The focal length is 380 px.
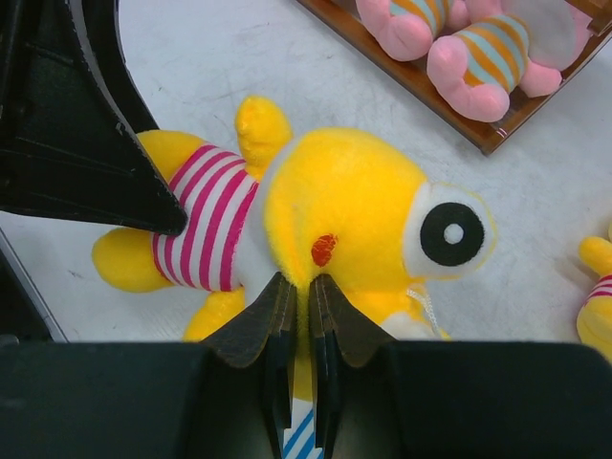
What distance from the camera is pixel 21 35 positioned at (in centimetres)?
12.4

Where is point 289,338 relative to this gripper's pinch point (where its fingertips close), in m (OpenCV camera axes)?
(-0.001, 0.007, -0.061)

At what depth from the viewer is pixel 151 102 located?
1.468 feet

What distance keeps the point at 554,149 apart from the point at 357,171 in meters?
0.376

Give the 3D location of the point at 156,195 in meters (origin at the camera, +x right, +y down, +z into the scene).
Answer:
(-0.066, -0.015, 0.168)

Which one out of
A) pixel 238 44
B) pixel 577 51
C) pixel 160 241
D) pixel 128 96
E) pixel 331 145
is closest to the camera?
pixel 331 145

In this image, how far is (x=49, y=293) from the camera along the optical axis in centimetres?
37.4

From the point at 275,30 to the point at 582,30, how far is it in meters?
0.329

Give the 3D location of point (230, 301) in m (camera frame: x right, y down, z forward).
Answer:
(-0.036, 0.036, 0.183)

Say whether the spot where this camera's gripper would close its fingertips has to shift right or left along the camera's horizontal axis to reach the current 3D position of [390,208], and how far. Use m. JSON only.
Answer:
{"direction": "right", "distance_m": 0.035}

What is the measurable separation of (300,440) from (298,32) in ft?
1.480

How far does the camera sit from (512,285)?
1.187ft

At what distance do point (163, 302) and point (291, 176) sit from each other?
0.277m

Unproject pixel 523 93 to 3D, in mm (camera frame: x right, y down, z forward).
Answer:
(223, -137, 379)

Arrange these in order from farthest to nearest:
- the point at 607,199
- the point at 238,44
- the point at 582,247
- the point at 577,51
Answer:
the point at 238,44
the point at 607,199
the point at 577,51
the point at 582,247

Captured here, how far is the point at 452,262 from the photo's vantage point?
0.142 m

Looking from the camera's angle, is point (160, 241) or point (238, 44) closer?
point (160, 241)

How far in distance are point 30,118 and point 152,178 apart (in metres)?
0.048

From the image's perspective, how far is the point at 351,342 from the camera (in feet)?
0.256

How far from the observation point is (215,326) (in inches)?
7.37

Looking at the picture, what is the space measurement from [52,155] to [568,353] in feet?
0.569

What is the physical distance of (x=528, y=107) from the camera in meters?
0.380

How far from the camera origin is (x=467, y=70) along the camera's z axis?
348mm

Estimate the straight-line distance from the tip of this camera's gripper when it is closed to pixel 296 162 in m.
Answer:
0.044

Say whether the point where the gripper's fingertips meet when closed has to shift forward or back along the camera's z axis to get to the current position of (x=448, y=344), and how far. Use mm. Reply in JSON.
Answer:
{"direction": "back", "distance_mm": 116}

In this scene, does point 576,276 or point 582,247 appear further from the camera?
point 576,276

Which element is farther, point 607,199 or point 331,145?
point 607,199
